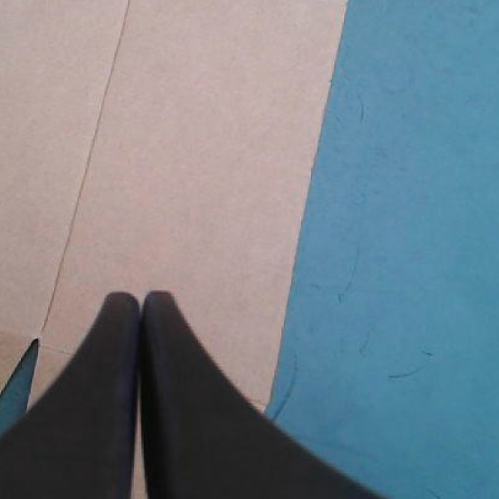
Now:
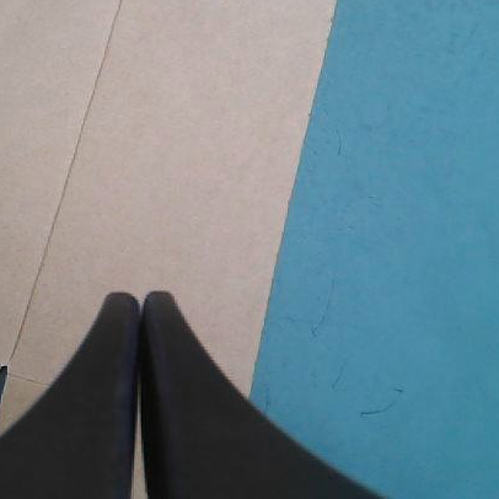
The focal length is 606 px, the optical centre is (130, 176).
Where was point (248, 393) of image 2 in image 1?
[276, 359]
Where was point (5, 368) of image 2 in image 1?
[37, 340]
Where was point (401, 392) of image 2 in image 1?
[430, 354]
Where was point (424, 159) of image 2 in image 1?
[449, 121]
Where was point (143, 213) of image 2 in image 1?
[166, 185]
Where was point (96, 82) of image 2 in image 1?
[115, 58]
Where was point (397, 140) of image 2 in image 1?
[421, 103]
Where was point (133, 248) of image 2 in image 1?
[157, 221]
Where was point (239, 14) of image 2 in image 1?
out of view
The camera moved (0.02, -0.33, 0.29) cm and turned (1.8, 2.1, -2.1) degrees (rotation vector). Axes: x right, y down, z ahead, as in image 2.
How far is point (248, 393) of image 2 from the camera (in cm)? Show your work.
Match in image 1: (276, 359)
Lens distortion: small
With the camera's turn undone = (276, 359) rotated by (-1.8, -2.1, 2.1) degrees = (247, 383)
Disparity in y = 383 - 393 = -10 px
Pixels from centre = 383 - 176 = 207 px
Depth = (focal length * move down - pixels from centre * move ahead) / disparity = (606 * (-0.33) - 207 * 0.29) / (-10) = (-199.98 - 60.03) / (-10) = -260.01 / (-10) = 26.0 cm
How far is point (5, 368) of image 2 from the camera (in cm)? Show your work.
Match in image 1: (37, 340)
Lens distortion: small
With the camera's turn undone = (37, 340) rotated by (-1.8, -2.1, 2.1) degrees = (7, 358)
Disparity in y = 358 - 368 = -10 px
Pixels from centre = 358 - 176 = 182 px
Depth = (focal length * move down - pixels from centre * move ahead) / disparity = (606 * (-0.33) - 182 * 0.29) / (-10) = (-199.98 - 52.78) / (-10) = -252.76 / (-10) = 25.3 cm
